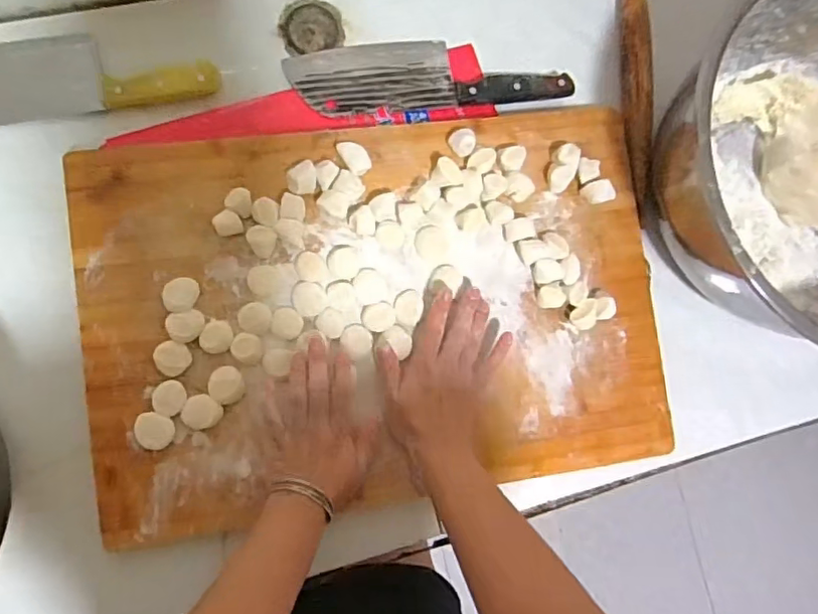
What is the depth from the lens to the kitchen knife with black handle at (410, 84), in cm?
59.3
